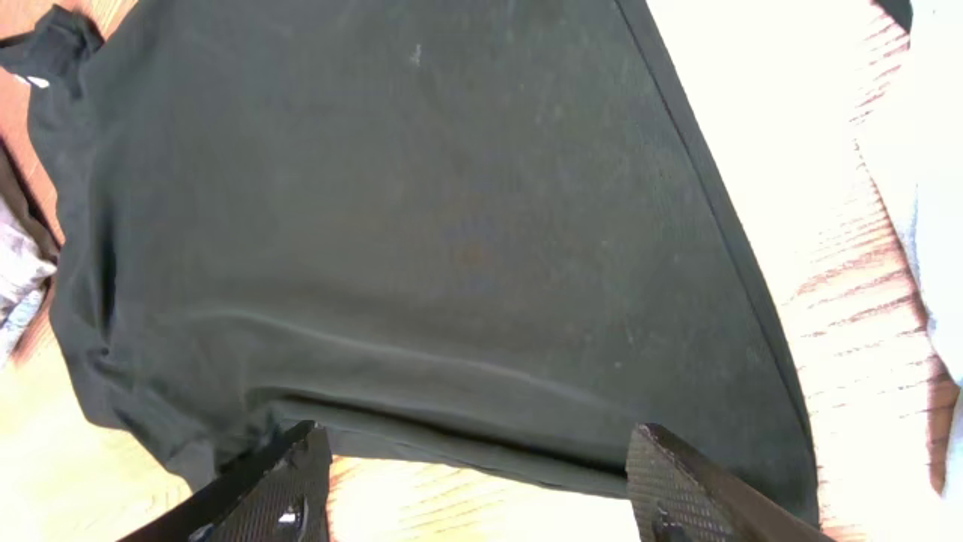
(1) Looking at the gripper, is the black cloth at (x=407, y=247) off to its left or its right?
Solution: left
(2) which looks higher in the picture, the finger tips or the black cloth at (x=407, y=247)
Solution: the black cloth at (x=407, y=247)
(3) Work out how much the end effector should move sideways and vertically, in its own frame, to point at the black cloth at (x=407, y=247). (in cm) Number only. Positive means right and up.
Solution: (-4.3, -3.8)
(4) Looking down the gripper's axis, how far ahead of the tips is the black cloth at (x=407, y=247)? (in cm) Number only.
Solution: 19.8
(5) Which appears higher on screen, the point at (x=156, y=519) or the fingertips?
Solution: the fingertips
